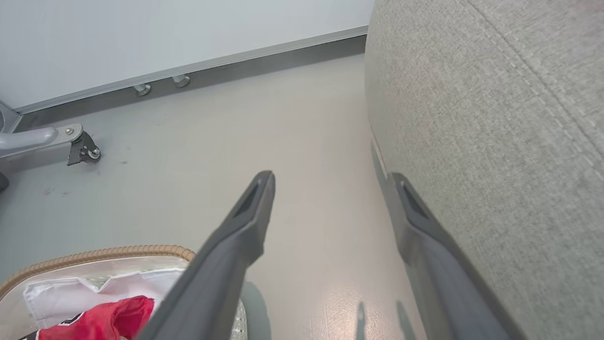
Query: Tell me which of the surface at (438, 161) and the surface at (28, 39) sits nearer to the lens.
(1) the surface at (438, 161)
(2) the surface at (28, 39)
Result: 1
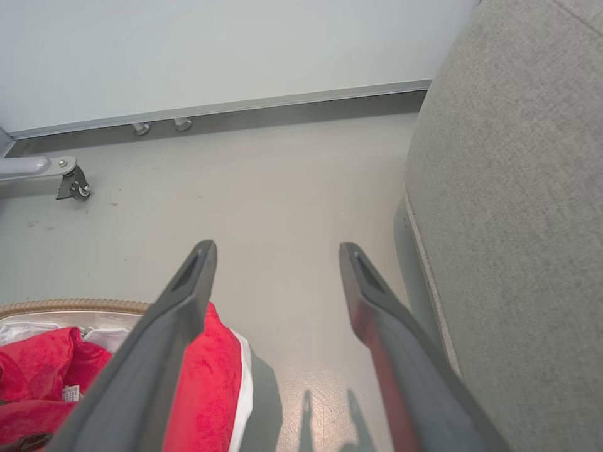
Query: Tell me which of the surface at (554, 431) and the surface at (457, 198) sits nearer to the lens.
(1) the surface at (554, 431)
(2) the surface at (457, 198)
Result: 1
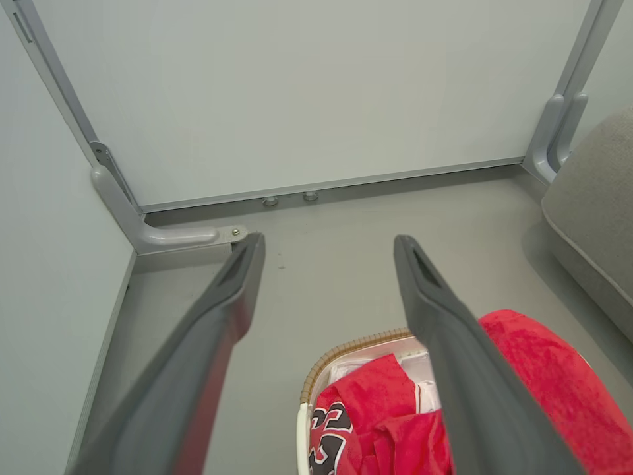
Query: Tell me which of the surface at (16, 441) and the surface at (176, 136) sits nearer to the lens.
(1) the surface at (16, 441)
(2) the surface at (176, 136)
Result: 1
